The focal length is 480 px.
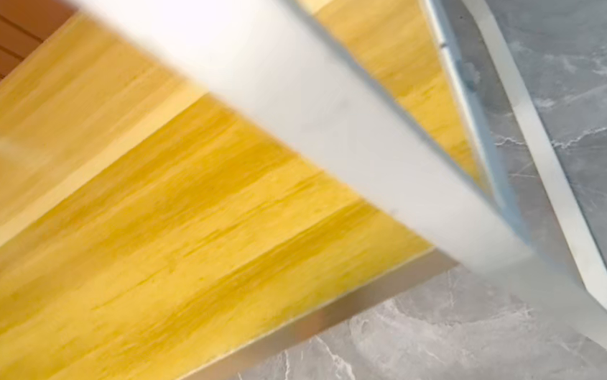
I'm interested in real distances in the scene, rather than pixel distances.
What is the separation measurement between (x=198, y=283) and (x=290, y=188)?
0.114 ft

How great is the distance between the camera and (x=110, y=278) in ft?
0.558

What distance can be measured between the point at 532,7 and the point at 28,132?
0.279 metres

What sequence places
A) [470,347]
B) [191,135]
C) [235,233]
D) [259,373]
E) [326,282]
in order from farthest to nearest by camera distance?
[259,373] → [470,347] → [191,135] → [235,233] → [326,282]

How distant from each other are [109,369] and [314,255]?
71 mm

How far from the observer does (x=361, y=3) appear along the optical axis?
0.442ft

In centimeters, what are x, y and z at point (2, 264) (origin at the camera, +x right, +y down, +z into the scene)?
(-11.1, 2.6, 22.3)

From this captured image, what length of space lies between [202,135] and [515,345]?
0.550ft

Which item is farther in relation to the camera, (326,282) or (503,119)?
(503,119)

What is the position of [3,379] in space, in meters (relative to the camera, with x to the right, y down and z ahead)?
(-0.092, 0.056, 0.189)

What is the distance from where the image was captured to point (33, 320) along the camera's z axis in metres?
0.190

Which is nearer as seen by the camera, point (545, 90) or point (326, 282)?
point (326, 282)

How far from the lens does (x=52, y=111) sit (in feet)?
0.843

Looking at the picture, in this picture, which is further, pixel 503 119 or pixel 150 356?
pixel 503 119

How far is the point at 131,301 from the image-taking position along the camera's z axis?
15.8 cm

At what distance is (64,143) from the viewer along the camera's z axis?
0.768 ft

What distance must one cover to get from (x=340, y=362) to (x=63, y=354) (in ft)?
0.518

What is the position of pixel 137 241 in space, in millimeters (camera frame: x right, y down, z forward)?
(-48, 14, 168)

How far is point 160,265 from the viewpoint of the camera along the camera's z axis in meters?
0.156

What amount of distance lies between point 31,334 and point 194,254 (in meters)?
0.074

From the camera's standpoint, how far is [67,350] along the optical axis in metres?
0.170

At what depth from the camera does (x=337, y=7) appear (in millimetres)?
141

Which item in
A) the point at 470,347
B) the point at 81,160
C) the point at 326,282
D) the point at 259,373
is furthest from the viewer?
the point at 259,373
